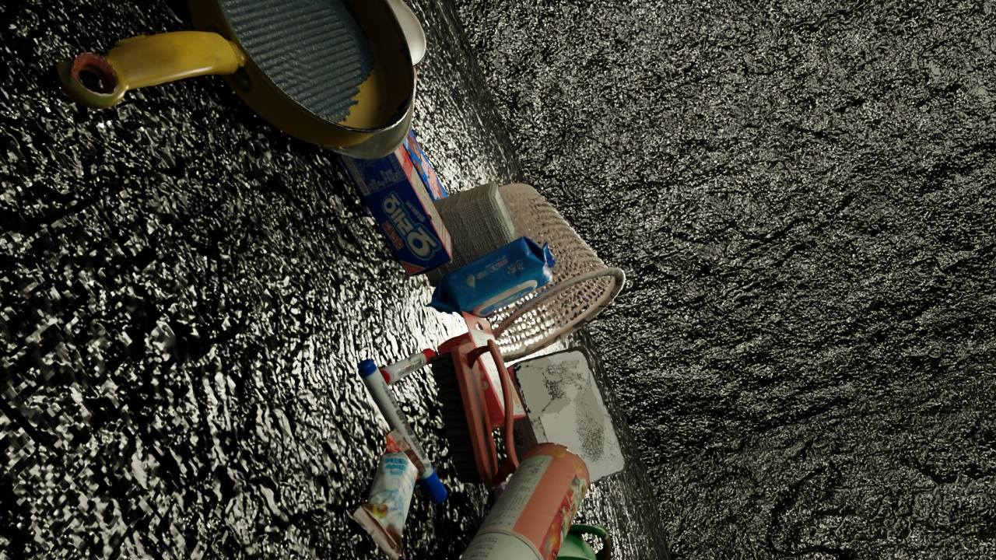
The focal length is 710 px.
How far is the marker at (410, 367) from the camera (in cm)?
66.1
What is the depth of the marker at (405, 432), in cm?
59.1
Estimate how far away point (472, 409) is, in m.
0.679
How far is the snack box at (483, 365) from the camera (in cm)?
81.2
